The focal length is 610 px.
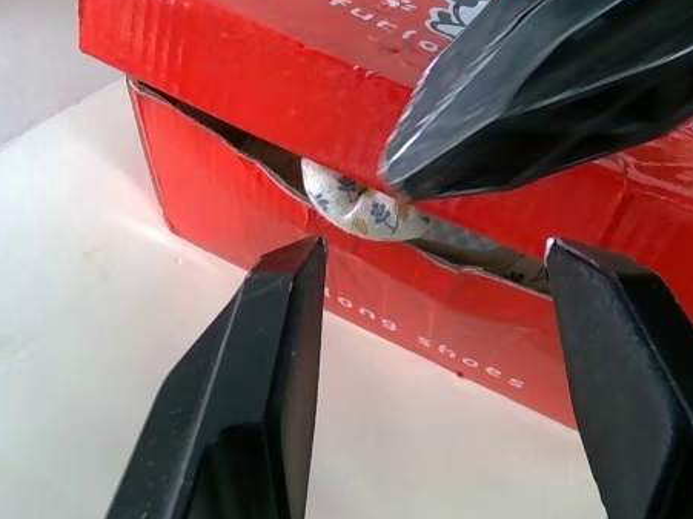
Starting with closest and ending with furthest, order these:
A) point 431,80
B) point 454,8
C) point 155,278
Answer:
point 431,80 → point 454,8 → point 155,278

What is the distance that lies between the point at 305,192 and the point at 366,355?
0.06 m

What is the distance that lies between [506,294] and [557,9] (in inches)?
3.88

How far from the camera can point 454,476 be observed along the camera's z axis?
18.9 centimetres

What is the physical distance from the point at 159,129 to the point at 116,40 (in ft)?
0.10

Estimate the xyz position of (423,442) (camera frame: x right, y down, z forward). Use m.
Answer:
(0.025, 0.059, 0.196)

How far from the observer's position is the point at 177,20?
0.16m

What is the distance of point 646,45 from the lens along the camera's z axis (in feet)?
0.24

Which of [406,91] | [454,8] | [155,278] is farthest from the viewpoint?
[155,278]

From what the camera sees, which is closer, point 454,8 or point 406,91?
point 406,91

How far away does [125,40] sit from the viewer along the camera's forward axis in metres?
0.17

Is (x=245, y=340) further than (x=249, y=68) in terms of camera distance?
No

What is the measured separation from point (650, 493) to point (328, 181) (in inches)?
4.58

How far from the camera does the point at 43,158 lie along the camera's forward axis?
0.26 metres

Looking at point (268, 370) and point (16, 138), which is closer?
point (268, 370)

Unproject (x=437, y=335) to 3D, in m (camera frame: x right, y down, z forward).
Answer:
(0.030, 0.025, 0.200)

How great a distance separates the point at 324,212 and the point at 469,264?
0.143ft

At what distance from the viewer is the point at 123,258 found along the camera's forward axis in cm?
23.2

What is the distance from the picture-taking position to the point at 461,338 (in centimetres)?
19.5

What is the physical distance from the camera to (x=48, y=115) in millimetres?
273

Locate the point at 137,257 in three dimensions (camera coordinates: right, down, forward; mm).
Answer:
(-78, -1, 233)

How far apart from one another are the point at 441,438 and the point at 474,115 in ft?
0.45

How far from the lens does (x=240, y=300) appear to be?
79 millimetres
